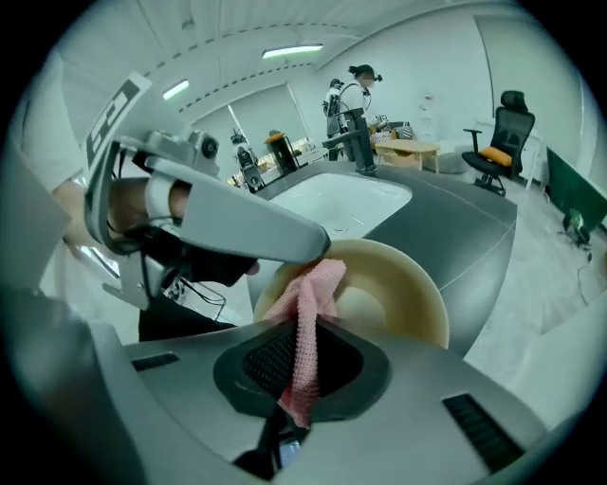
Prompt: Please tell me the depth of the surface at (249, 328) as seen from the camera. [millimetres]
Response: approx. 78 millimetres

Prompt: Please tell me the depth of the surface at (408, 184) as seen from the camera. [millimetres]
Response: approx. 268 millimetres

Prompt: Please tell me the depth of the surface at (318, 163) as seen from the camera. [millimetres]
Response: approx. 689 millimetres

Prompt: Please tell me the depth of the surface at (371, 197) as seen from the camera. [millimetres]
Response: approx. 309 millimetres

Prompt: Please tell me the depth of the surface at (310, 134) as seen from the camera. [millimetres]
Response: approx. 3650 millimetres

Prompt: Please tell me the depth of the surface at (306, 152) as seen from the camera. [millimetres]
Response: approx. 3691 millimetres

